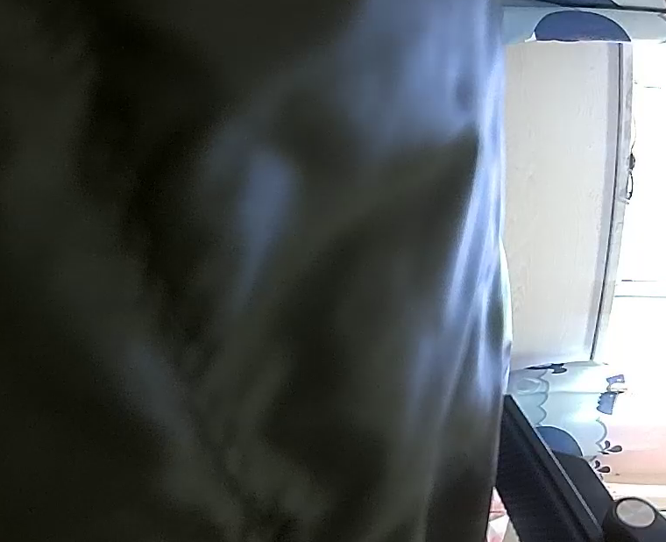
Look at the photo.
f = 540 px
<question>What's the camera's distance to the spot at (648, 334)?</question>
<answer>Approximately 146 centimetres</answer>
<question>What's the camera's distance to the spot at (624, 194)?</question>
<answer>Approximately 122 centimetres</answer>
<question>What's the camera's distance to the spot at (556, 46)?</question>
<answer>Approximately 107 centimetres</answer>
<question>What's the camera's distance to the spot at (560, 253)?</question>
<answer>Approximately 135 centimetres</answer>
